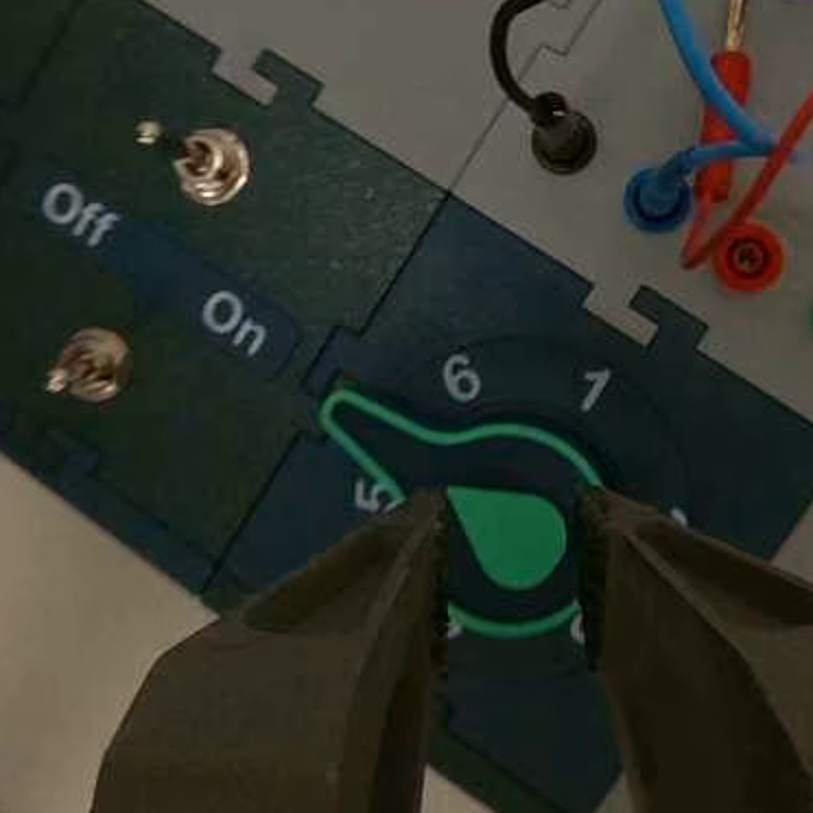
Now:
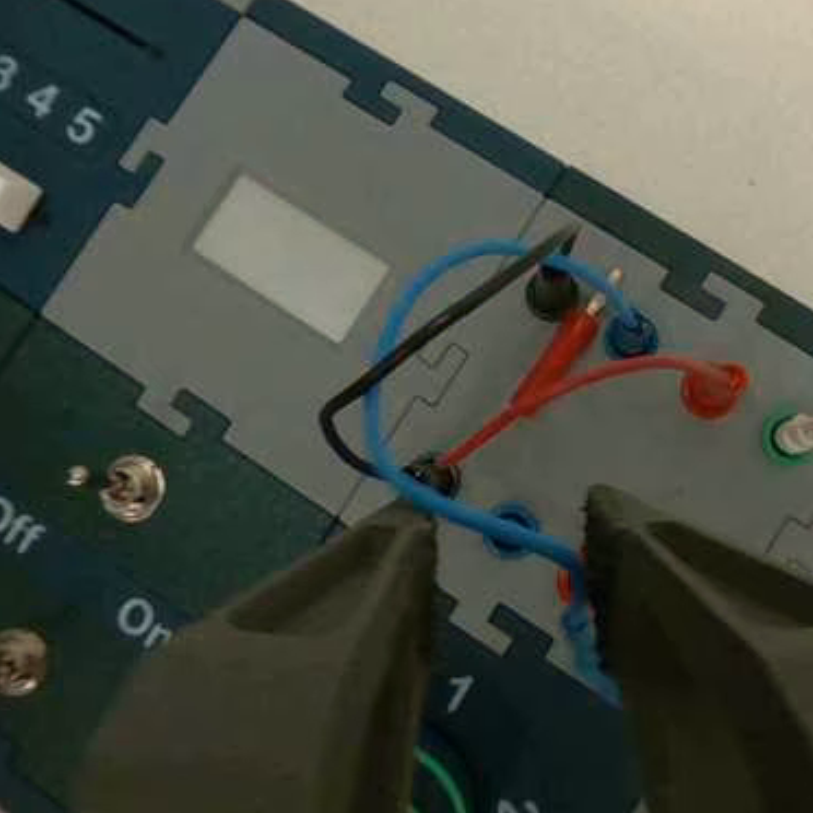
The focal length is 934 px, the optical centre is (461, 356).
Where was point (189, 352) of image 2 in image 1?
[271, 6]
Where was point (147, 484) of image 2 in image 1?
[229, 158]
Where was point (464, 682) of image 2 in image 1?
[600, 377]
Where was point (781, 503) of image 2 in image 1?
out of view
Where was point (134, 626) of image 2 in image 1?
[221, 322]
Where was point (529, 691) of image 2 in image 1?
[677, 390]
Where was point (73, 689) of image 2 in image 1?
[156, 394]
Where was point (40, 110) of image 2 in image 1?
out of view
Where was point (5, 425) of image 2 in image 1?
[66, 101]
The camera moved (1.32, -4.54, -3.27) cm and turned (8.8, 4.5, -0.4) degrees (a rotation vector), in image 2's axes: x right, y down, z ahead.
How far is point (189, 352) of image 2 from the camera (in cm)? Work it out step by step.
Same point in image 1: (271, 6)
Lens distortion: small
Without the rotation = (271, 6) rotated by (-8.8, -4.5, 0.4) degrees = (205, 156)
Shift in y = 156 - 352 = -196 px
Pixels from centre = 156 - 356 = -200 px
Depth = (focal length * move down - pixels from centre * move ahead) / shift = (934 * (-4.54) - (-200) * (-3.27)) / (-196) = (-4240.36 - 654) / (-196) = -4894.36 / (-196) = 25.0 cm
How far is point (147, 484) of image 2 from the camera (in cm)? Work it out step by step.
Same point in image 1: (229, 158)
Lens distortion: small
Without the rotation = (229, 158) rotated by (-8.8, -4.5, 0.4) degrees = (156, 300)
Shift in y = 300 - 484 = -184 px
Pixels from centre = 300 - 356 = -56 px
Depth = (focal length * move down - pixels from centre * move ahead) / shift = (934 * (-4.54) - (-56) * (-3.27)) / (-184) = (-4240.36 - 183.12) / (-184) = -4423.48 / (-184) = 24.0 cm
